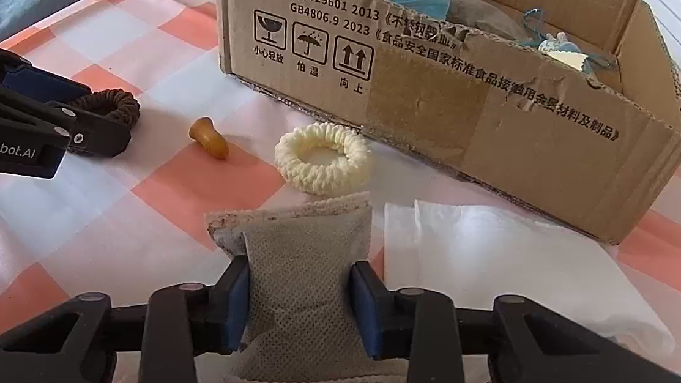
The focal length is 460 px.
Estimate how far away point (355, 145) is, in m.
0.217
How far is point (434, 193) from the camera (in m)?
0.221
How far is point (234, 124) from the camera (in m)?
0.248
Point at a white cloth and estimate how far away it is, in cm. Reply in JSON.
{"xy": [472, 253], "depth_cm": 18.8}
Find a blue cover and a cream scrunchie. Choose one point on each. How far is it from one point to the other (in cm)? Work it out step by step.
Blue cover: pixel (7, 2), depth ≈ 52.3 cm
Cream scrunchie: pixel (343, 176), depth ≈ 20.5 cm
Gap across the image ≈ 50.2 cm
Depth gap = 52.3 - 20.5 = 31.8 cm
Straight-line distance = sqrt(gap across the image^2 + depth gap^2) = sqrt(50.2^2 + 31.8^2) = 59.4 cm
